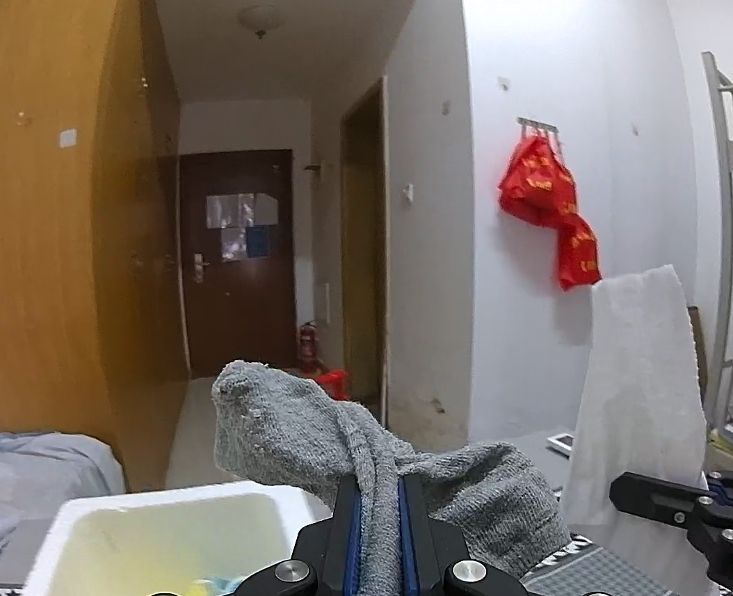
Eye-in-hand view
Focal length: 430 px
Question: Give me the range from the camera to the point at <293, 358>. I need it in m.
Answer: roughly 3.97 metres

Question: quick check: the point at <494, 307> or the point at <328, 197> closer to cam?
Answer: the point at <494, 307>

Question: What's the distance from my viewpoint to the point at <136, 51>? I need it in m.
Answer: roughly 1.52 metres

Question: Where along the depth axis is the point at <169, 231>, counting from the camera? I need it in m.
Answer: roughly 3.06 metres

Question: Does the point at <165, 169> fall at a range of less than 1 metre from the camera? True or false?
Answer: false

Question: Checking: how far is the point at <449, 76> from my camera right now? I need it in m.
Answer: roughly 1.52 metres

Question: Please estimate how far the point at <449, 76> lies from the point at <169, 231>. I need it in m.
Answer: roughly 2.41 metres

